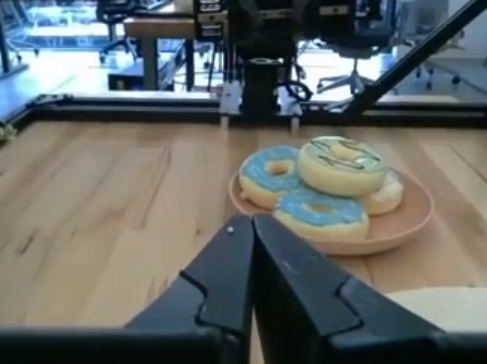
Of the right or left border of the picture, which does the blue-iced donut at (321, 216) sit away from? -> left
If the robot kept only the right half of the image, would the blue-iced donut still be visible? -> yes
